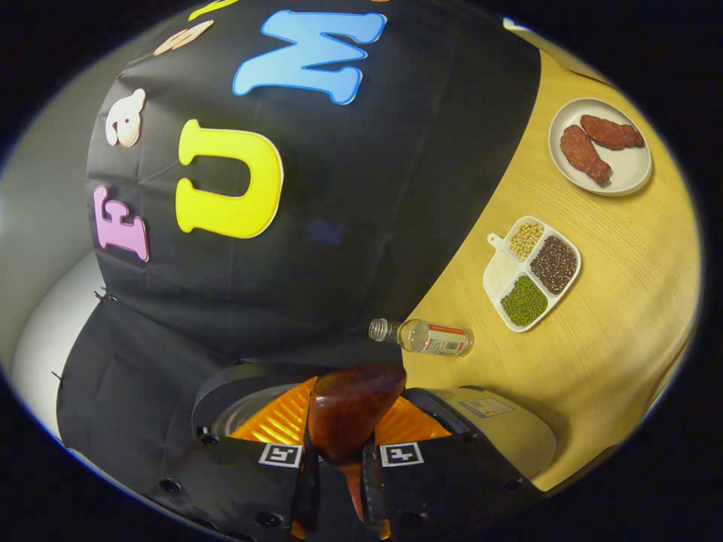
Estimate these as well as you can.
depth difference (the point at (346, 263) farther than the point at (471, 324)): 14.8 cm
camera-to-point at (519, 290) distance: 33.9 cm
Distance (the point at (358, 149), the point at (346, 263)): 31.2 cm
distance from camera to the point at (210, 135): 39.5 cm
